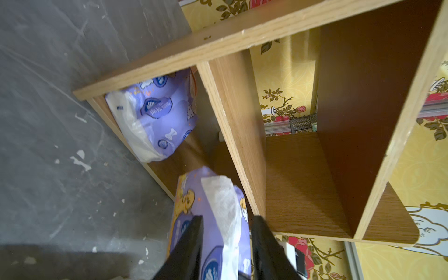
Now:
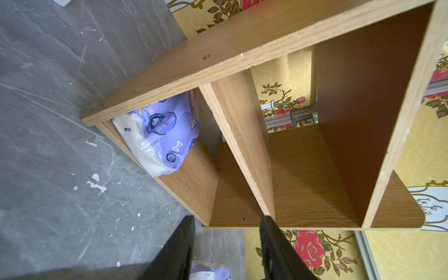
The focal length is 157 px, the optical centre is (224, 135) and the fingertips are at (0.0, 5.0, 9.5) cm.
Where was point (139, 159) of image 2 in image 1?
[129, 141]
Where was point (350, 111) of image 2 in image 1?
[350, 115]
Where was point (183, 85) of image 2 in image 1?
[180, 62]
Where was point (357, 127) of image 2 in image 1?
[356, 132]
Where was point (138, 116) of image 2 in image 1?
[133, 95]
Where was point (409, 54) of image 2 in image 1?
[417, 48]
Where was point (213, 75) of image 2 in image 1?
[212, 53]
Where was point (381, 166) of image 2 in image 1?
[378, 171]
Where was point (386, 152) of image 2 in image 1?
[384, 155]
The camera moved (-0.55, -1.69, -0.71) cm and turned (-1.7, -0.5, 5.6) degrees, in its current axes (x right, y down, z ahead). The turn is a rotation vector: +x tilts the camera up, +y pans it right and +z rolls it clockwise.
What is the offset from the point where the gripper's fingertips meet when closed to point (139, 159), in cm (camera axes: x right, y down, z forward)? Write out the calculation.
Match in image 1: (129, 141)
Lens distortion: small, but non-square pixels can throw off triangulation
Depth by eye ≈ 22.0 cm
Right of the camera ≈ -12.0 cm
Down from the camera ≈ 3.1 cm
Offset = (right, down, depth) - fingertips = (-12.0, 3.1, 22.0) - (0.0, 5.0, 9.5) = (-12.0, -1.9, 12.5) cm
If I closed now, would that point be between the fingertips? no
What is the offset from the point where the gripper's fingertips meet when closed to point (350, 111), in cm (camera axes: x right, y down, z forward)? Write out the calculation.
Match in image 1: (350, 115)
Lens distortion: small, but non-square pixels can throw off triangulation
Depth by eye ≈ 22.1 cm
Right of the camera ≈ 17.7 cm
Down from the camera ≈ -3.2 cm
Offset = (right, down, depth) - fingertips = (17.7, -3.2, 22.1) - (0.0, 5.0, 9.5) = (17.7, -8.2, 12.6) cm
If I closed now, would that point be between the fingertips? no
